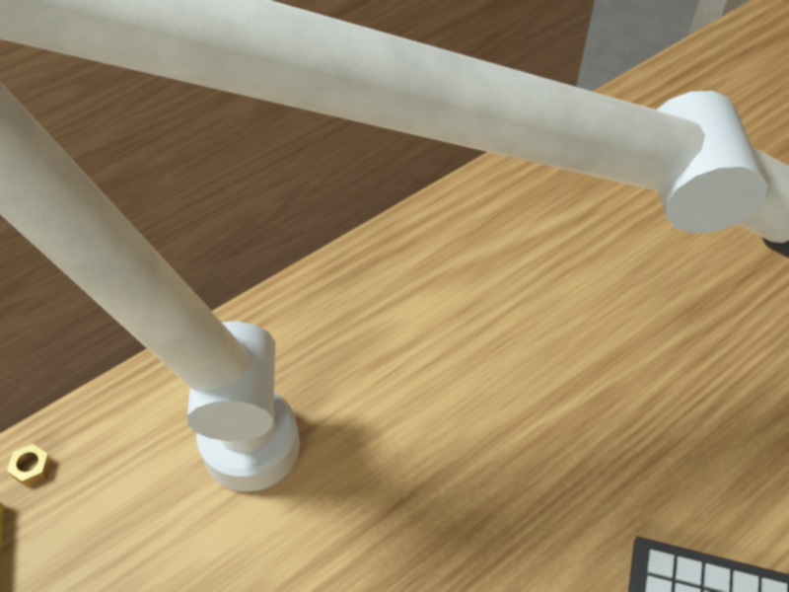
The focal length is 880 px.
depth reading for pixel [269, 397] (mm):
579
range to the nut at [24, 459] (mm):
664
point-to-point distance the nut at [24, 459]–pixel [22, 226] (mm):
301
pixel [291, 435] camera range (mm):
646
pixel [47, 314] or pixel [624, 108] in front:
pixel [624, 108]
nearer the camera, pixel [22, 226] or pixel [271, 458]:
pixel [22, 226]
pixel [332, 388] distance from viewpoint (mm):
708
